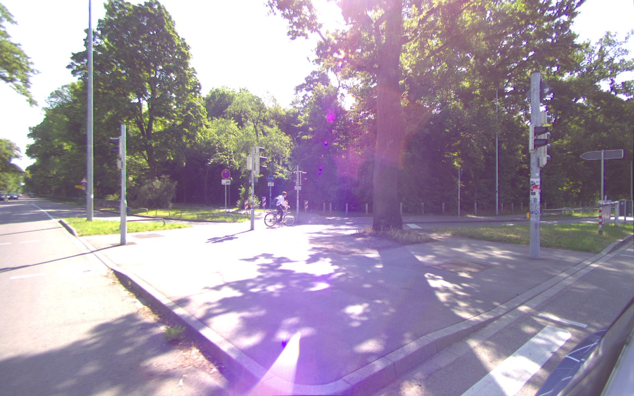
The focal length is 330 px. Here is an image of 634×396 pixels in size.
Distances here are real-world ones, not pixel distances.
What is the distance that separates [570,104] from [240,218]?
27.7 m

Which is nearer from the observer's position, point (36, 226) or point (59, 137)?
point (36, 226)

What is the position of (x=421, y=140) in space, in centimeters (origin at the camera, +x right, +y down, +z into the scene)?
(753, -360, 2276)

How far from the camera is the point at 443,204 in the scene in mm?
25485

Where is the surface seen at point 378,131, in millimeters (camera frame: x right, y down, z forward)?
(2314, -2119, 11536)

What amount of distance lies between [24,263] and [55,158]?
70430 mm

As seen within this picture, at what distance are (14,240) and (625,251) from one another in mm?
18166

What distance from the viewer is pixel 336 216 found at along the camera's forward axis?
2349 centimetres

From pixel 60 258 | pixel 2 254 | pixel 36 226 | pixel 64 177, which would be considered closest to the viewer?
pixel 60 258

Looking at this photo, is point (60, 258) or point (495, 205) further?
point (495, 205)

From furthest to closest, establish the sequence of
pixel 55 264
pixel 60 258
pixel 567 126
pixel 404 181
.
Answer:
pixel 567 126
pixel 404 181
pixel 60 258
pixel 55 264

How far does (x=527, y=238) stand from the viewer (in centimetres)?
1008

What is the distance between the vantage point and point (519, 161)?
31479mm

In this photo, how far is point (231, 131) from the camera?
32076 mm

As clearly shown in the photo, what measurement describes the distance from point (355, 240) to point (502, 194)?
81.3 feet

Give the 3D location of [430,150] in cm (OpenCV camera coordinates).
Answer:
(938, -337, 2606)

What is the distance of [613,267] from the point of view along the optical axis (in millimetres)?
6654

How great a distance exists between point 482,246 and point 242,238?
23.5ft

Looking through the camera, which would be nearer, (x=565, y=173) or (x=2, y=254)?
(x=2, y=254)

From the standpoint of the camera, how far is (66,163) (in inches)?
2125

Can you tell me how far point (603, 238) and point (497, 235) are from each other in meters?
2.81

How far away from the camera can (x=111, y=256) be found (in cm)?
792

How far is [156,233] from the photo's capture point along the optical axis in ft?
40.1
